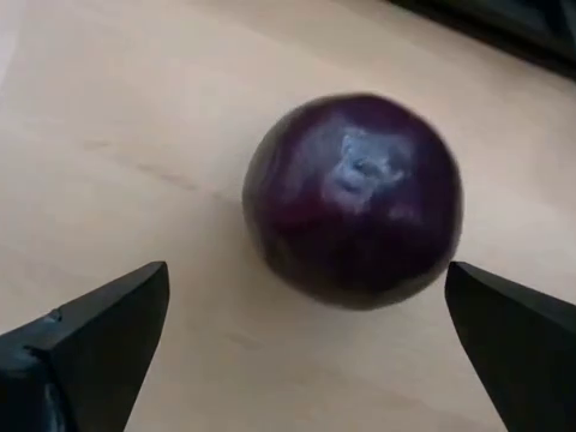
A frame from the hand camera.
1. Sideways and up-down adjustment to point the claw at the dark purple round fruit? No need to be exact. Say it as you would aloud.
ten millimetres right; twenty-five millimetres up
